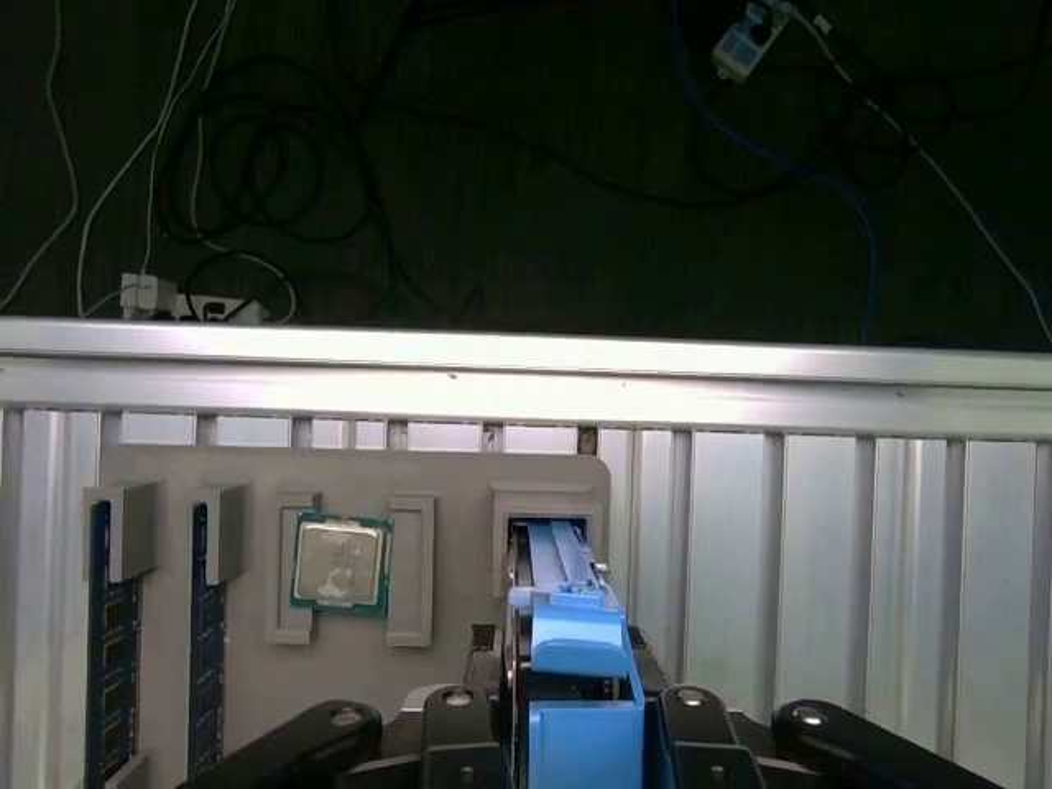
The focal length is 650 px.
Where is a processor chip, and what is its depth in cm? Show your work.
Position in the image: (341, 551)
Opposite edges: (337, 609), (346, 516)
Size in pixels = sqrt((346 - 337)**2 + (609 - 516)**2) = 93 px
Actual size ~ 3.7 cm
Depth = focal length * actual size / size in pixels = 650 * 3.7 / 93 = 25.9 cm
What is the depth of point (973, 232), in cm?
112.1
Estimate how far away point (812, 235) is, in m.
1.110
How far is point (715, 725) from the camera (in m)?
0.100
